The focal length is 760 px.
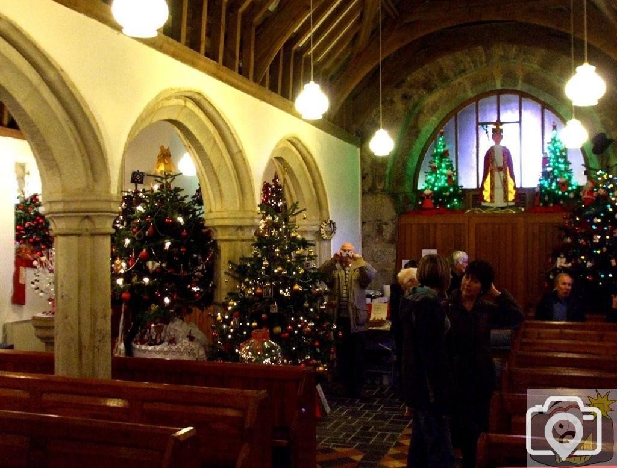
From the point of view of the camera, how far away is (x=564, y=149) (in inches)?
454

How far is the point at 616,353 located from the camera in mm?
5492

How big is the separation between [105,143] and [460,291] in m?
2.74

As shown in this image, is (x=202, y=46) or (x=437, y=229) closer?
(x=202, y=46)

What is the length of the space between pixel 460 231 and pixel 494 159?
125 centimetres

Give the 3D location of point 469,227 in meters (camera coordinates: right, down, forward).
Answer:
(2.55, -0.11, 12.06)

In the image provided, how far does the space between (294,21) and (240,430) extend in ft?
17.8

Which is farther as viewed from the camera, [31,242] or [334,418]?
[31,242]

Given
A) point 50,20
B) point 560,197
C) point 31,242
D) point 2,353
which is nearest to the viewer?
point 50,20

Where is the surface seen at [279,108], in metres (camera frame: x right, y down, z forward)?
(-0.34, -1.46, 8.80)

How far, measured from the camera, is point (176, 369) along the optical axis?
543 centimetres

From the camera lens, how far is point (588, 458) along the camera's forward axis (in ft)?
9.98

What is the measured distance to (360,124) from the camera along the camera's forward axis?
1234 centimetres

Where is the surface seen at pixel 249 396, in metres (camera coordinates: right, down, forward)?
(-0.31, 0.86, 4.02)

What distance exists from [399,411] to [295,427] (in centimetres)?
249

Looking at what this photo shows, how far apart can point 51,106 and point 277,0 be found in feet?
12.6

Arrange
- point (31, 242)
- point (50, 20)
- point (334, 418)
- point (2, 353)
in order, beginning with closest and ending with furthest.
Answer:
point (50, 20), point (2, 353), point (334, 418), point (31, 242)

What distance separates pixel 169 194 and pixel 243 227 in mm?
803

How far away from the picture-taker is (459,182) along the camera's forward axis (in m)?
12.4

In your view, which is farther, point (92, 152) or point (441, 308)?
point (92, 152)

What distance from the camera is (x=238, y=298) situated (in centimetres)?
702

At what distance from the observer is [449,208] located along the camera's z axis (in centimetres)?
1227

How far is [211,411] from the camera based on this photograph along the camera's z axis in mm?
4133
